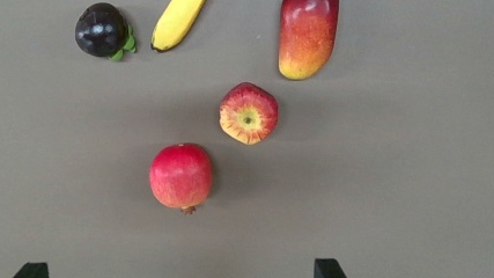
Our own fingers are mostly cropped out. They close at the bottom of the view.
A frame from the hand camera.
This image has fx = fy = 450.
what's the side-to-side gap from the fingers to the mango-like fruit
Answer in cm. Leave out the unit. Count left as positive.
=> -11.2
Which way to the apple at pixel (249, 110) from the tool tip, left or right?
=> right
Find the gripper-frame vertical offset from the pointing axis to the apple at pixel (249, 110). Answer in cm. Leave out the unit. Count down as positive.
=> -2.1
